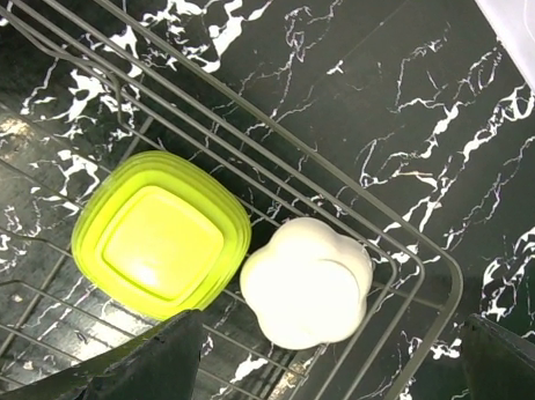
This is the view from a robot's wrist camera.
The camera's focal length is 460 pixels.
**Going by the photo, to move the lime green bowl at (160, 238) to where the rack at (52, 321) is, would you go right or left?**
Left

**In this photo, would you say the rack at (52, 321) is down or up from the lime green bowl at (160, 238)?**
Down

